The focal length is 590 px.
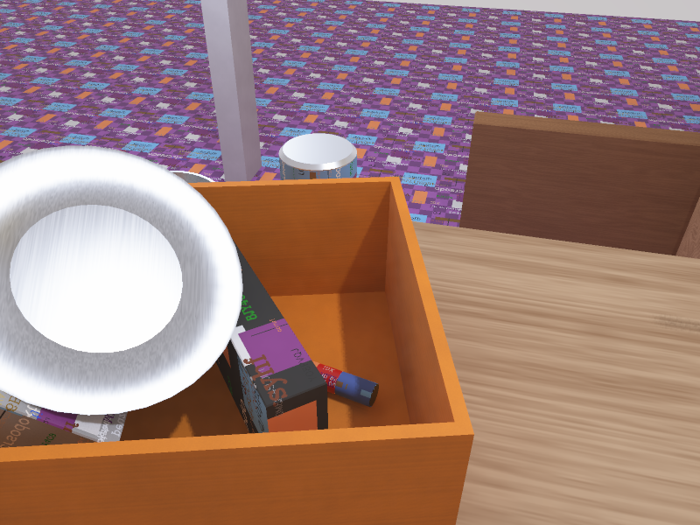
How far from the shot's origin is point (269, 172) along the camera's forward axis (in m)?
2.325

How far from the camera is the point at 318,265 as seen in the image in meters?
0.533

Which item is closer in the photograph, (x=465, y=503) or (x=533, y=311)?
(x=465, y=503)

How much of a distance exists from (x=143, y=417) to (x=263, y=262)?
16.4 cm

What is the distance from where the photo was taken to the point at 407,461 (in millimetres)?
294

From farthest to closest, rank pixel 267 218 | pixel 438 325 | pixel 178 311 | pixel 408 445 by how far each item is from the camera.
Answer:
pixel 267 218
pixel 178 311
pixel 438 325
pixel 408 445

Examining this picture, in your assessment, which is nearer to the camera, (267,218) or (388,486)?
(388,486)

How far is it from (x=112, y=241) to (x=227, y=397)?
0.149 metres

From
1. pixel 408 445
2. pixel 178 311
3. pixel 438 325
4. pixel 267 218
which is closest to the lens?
pixel 408 445

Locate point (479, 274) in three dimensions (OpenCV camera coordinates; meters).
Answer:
(0.128, 0.012, 0.584)

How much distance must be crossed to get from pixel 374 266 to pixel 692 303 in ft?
0.980

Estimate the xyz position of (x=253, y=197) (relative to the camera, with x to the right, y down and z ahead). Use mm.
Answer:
(-79, -54, 486)

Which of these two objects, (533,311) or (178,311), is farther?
(533,311)

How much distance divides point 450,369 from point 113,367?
19.4 centimetres

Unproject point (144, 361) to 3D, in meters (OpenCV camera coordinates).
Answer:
(-0.123, 0.060, 0.356)

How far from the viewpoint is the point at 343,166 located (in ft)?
1.770

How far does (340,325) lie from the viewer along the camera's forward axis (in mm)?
518

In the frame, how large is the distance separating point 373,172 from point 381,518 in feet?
6.781

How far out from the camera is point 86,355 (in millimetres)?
345

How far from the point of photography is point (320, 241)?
1.696 feet

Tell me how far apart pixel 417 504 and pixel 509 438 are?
0.135 meters

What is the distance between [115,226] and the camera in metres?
0.388

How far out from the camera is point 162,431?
16.81 inches
